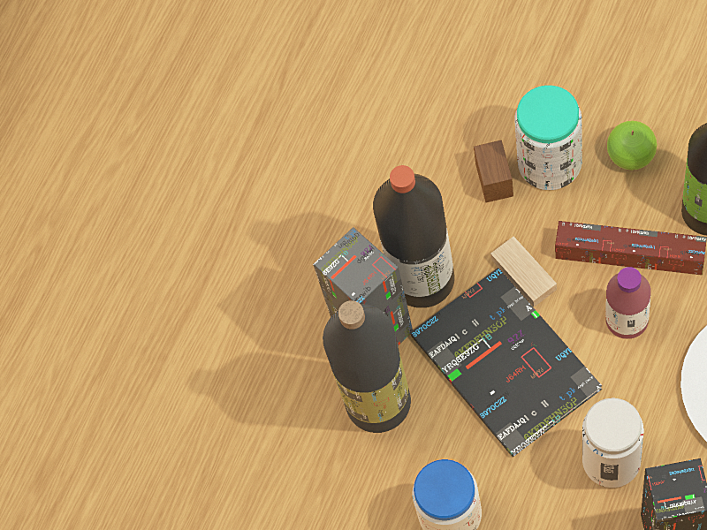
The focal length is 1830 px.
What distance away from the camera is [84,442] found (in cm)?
246.3

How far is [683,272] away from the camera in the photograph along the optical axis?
246.0cm

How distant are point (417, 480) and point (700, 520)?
13.76 inches

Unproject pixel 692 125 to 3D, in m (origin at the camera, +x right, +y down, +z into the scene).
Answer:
(0.473, -0.194, 2.551)

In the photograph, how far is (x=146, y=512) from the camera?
2.412 m

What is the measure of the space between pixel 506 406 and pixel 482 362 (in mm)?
70

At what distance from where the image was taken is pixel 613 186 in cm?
252.7

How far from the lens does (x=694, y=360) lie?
7.858 ft

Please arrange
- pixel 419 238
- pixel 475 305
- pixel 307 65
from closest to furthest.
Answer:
pixel 419 238 < pixel 475 305 < pixel 307 65

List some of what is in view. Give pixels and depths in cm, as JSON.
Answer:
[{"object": "block", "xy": [493, 170], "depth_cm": 249.7}, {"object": "bottle", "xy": [415, 236], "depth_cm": 227.8}]

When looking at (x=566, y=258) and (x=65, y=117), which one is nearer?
(x=566, y=258)

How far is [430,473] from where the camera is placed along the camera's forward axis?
2269 mm

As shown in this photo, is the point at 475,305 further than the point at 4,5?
No

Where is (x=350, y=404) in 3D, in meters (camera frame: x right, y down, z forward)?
(-0.004, 0.179, 2.344)

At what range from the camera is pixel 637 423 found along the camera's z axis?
87.84 inches

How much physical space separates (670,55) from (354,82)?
0.452m

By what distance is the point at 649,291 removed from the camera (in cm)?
235.1

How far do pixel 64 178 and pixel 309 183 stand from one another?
359mm
